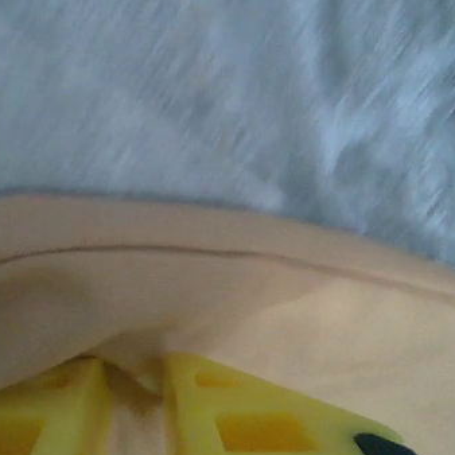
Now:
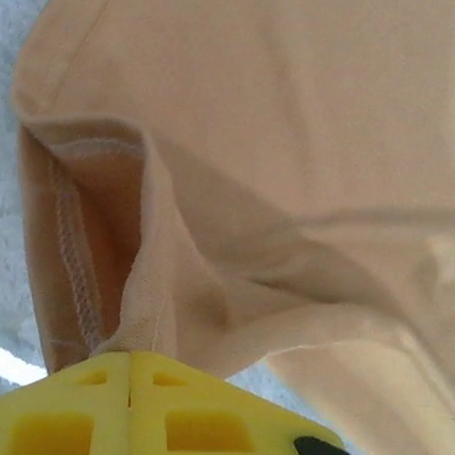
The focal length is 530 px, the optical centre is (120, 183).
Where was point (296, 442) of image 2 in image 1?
on the gripper
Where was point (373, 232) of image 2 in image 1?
out of view
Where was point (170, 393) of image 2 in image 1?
on the gripper
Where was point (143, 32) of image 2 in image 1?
out of view
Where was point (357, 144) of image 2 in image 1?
out of view
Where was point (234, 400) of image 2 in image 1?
on the gripper
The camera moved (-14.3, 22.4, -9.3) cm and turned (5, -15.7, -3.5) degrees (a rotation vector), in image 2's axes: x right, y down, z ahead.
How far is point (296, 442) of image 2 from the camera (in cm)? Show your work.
Same point in image 1: it moves with the camera, so can't triangulate
Depth ≈ 6.2 cm
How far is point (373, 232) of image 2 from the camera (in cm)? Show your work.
Same point in image 1: out of view, so can't triangulate
Depth ≈ 19.4 cm
